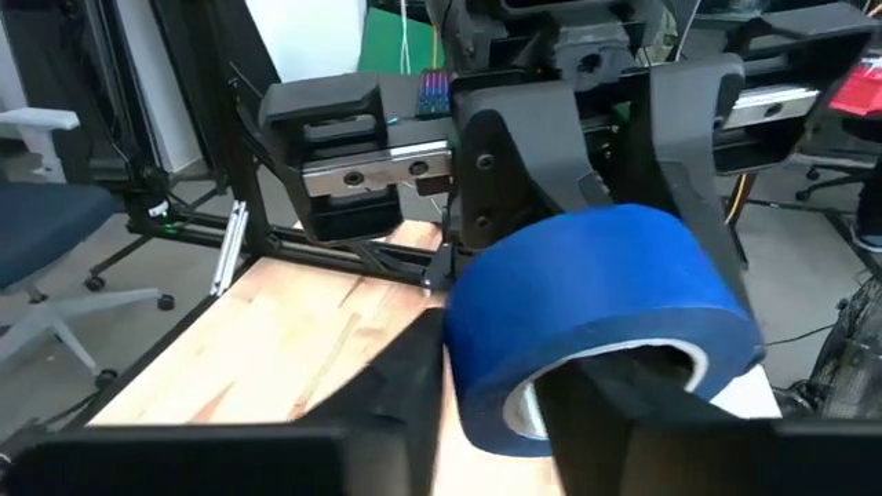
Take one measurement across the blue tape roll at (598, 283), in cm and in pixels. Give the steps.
Actual span ~ 5.4 cm
Edge pixels: (452, 370), (720, 277)
Span in pixels = sqrt((720 - 452)**2 + (370 - 277)**2) = 284 px
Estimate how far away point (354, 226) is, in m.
0.154
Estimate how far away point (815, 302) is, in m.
2.098
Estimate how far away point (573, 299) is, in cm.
7.4
